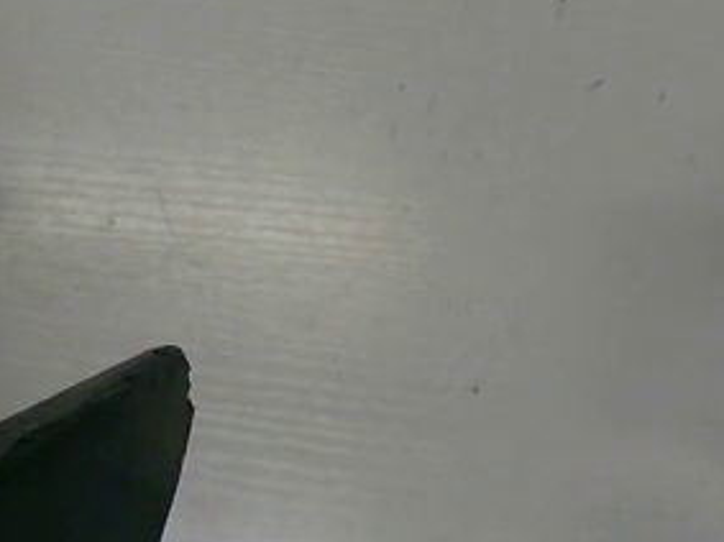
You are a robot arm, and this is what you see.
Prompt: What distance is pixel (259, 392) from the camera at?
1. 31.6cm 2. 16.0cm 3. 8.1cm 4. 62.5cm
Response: 1

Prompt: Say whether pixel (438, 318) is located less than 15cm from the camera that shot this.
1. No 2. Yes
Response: 1

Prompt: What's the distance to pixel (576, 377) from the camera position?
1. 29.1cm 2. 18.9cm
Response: 1

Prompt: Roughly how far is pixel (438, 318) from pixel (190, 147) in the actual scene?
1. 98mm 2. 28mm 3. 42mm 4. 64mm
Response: 1

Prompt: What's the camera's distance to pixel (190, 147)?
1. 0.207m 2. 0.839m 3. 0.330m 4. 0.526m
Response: 3

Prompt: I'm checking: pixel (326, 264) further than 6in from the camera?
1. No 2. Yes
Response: 2

